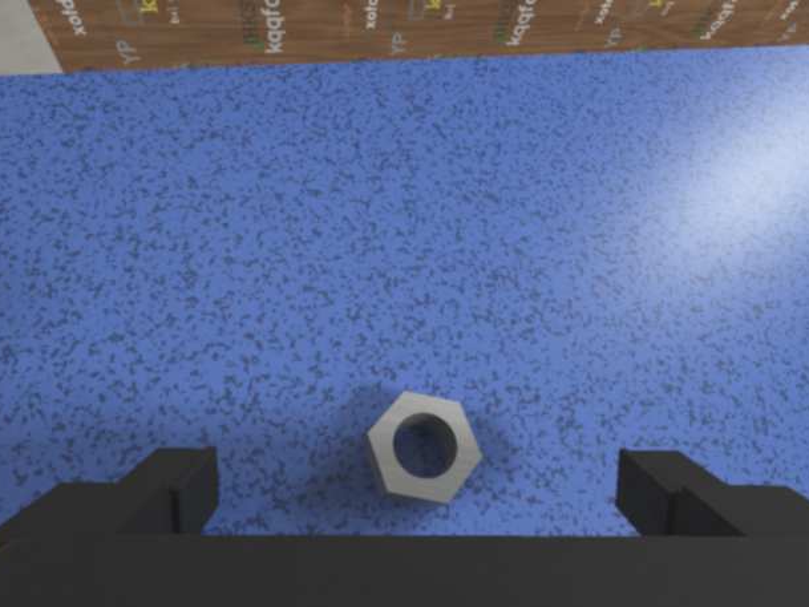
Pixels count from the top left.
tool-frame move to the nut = right 1 centimeter, up 0 centimeters and forward 3 centimeters
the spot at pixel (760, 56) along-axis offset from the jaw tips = 20 centimeters
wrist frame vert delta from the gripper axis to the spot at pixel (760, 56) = up 18 centimeters
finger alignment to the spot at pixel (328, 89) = left 4 centimeters and up 14 centimeters
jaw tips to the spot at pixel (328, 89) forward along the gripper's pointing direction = 13 centimeters
